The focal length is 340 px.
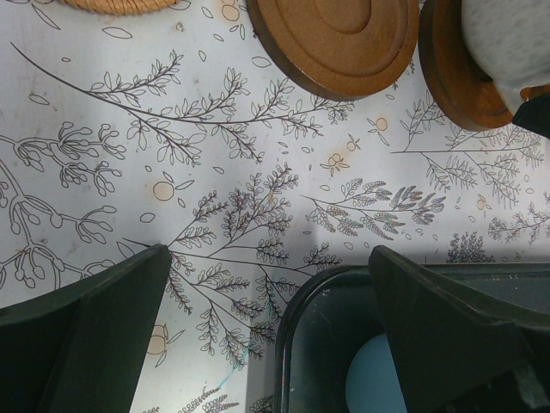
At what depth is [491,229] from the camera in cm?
25.1

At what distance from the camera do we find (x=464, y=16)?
195 mm

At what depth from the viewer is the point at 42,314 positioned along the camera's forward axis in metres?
0.072

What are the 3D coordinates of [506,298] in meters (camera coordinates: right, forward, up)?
(0.180, 0.258, -0.068)

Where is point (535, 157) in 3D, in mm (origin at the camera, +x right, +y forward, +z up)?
(215, 274, 45)

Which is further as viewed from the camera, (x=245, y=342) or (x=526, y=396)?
(x=245, y=342)

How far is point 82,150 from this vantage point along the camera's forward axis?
136mm

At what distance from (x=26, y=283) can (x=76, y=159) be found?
0.052m

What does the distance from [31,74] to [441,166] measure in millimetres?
231

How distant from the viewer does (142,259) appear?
0.123 meters

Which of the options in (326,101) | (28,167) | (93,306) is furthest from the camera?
(326,101)

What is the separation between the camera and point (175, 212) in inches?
6.01

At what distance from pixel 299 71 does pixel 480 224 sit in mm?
178

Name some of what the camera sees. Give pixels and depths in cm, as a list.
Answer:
- dark brown coaster [451, 73]: 21.4 cm

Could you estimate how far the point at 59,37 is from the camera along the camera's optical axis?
5.22 inches

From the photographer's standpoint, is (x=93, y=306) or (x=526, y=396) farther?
(x=93, y=306)

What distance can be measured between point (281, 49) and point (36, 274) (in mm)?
146

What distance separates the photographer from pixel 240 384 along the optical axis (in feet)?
0.547
